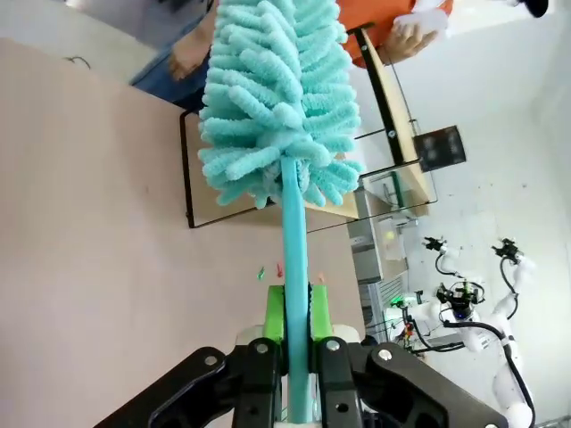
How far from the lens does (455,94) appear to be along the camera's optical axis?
2.584m

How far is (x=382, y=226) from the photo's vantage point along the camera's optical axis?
2143mm

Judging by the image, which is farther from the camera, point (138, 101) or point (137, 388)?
point (138, 101)

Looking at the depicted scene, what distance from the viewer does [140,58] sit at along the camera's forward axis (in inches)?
59.06

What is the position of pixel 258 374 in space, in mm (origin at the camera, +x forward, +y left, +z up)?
(88, 10, -43)

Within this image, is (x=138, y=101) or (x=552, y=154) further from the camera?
(x=552, y=154)

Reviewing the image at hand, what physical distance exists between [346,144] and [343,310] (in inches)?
35.66

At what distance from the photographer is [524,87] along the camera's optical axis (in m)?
2.317

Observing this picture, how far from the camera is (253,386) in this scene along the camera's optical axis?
8.3 cm

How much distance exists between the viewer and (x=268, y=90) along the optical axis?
134 millimetres

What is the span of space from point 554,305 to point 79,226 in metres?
4.056

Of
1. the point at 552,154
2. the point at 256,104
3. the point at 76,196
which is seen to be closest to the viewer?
the point at 256,104

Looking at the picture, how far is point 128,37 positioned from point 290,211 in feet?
6.236

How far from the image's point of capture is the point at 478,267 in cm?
318.8

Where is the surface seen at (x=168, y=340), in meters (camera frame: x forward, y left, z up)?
(0.409, 0.173, -0.157)

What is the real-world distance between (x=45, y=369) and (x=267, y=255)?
48.8cm

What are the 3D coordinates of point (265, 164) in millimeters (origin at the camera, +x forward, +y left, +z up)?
(137, 11, 27)

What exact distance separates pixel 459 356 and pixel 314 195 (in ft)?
12.336

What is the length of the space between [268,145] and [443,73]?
2.789m

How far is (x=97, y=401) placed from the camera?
286 millimetres

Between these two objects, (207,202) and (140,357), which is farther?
(207,202)

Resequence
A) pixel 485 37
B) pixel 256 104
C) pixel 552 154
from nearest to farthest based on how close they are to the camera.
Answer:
1. pixel 256 104
2. pixel 485 37
3. pixel 552 154

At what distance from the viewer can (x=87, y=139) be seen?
1.172 ft
